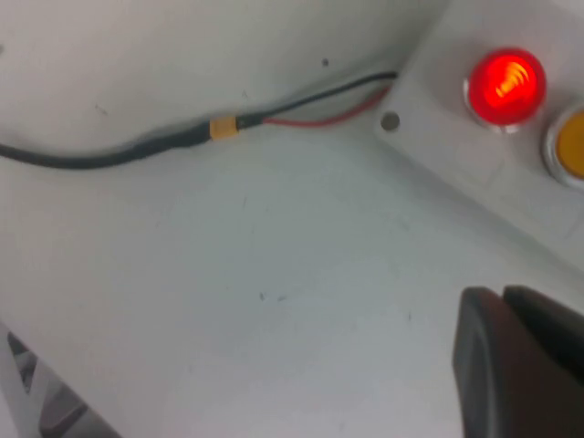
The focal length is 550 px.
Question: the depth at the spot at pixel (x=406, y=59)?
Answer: Close to 0.282 metres.

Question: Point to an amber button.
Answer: (x=569, y=147)

